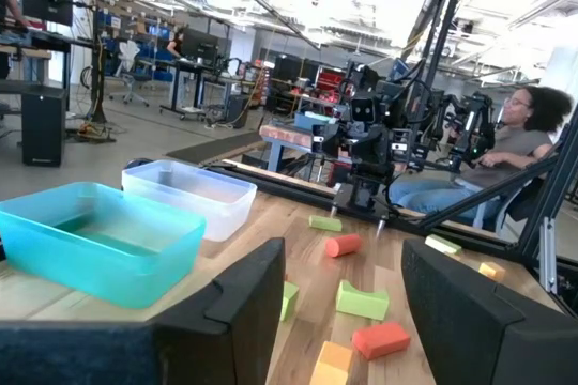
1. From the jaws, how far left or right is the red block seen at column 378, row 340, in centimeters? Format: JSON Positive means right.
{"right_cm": 5.4}
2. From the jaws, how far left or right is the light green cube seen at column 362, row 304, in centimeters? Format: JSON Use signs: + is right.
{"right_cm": 4.3}
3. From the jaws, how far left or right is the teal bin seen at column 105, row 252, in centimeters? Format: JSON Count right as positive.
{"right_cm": -21.3}
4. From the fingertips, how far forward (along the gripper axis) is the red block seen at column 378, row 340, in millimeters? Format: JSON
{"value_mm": 199}
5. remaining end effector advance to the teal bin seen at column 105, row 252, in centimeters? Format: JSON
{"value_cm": 19.1}
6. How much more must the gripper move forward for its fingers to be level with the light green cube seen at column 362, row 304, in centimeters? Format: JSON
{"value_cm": 25.7}
